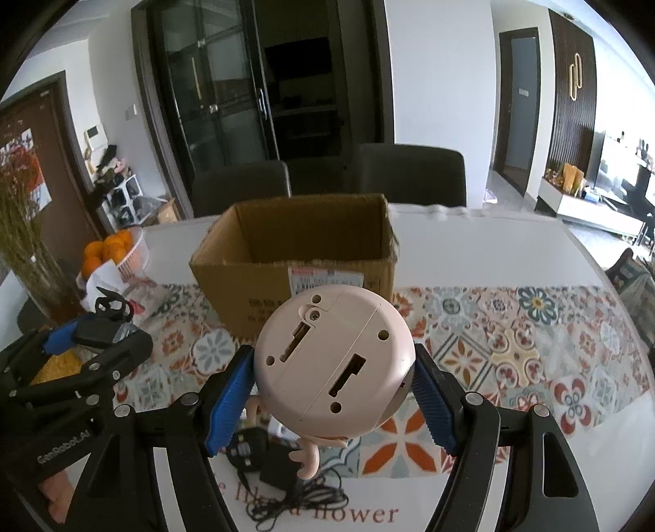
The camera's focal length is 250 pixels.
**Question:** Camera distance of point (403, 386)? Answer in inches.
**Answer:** 3.5 inches

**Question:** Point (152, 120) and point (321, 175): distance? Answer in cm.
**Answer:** 158.6 centimetres

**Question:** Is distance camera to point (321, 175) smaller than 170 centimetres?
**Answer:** no

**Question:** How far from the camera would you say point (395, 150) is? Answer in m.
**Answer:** 0.733 metres

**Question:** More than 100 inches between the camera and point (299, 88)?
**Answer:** no

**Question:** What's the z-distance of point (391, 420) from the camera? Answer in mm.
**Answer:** 250 millimetres

